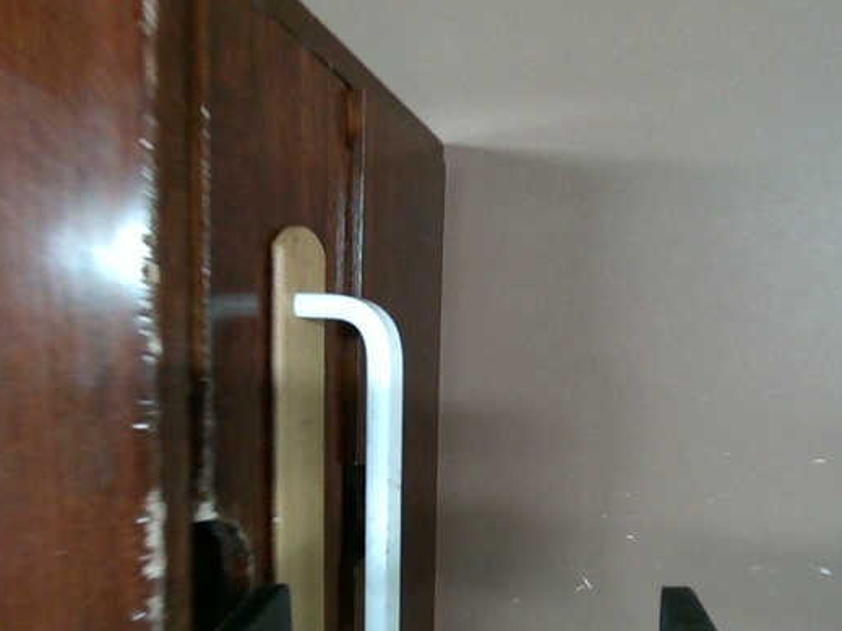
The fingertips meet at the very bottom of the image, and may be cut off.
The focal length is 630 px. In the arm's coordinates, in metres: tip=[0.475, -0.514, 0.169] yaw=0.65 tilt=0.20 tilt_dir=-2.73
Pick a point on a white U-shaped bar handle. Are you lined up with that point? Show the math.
White U-shaped bar handle: at (385, 362)
Spot straight below the gripper: (560, 483)
Gap right in the picture ≈ -0.031 m
Gap up in the picture ≈ 0.068 m
Picture right, in the arm's axes = (cos(yaw), sin(yaw)) = (cos(0.65), sin(0.65)) = (0.796, 0.605)
Picture up, in the arm's axes = (-sin(yaw), cos(yaw)) = (-0.605, 0.796)
Move = gap right * picture right + gap up * picture up = -0.031 * (0.796, 0.605) + 0.068 * (-0.605, 0.796) = (-0.066, 0.035) m
New position = tip + move = (0.475, -0.514) + (-0.066, 0.035) = (0.409, -0.479) m
Distance to move = sqrt((-0.066)^2 + 0.035^2) = 0.075 m
Lined up (within 0.02 m)? 0.075 >= 0.02, so no
